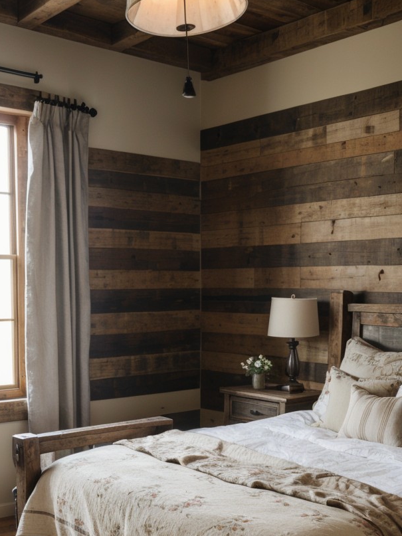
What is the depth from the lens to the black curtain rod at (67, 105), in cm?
441.8
